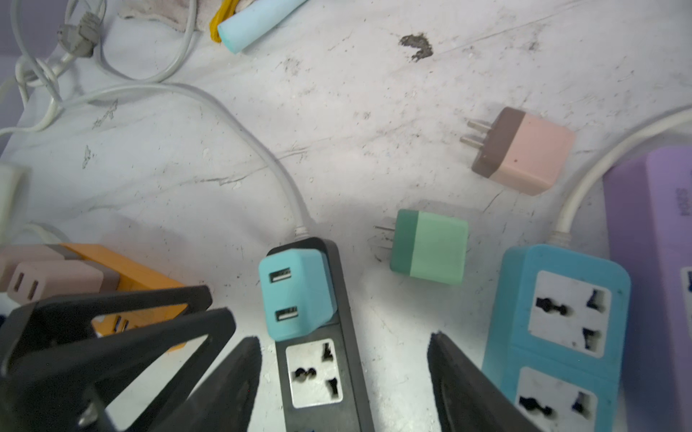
Question: Could the gripper sweep through the whole right half of the photo and hit the blue power strip at <561, 318>? Answer in JSON.
Answer: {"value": "yes"}

Question: Measured horizontally, which side edge of the photo is a longer distance from the blue power strip at <561, 318>: left or right? Answer in JSON.
Answer: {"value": "left"}

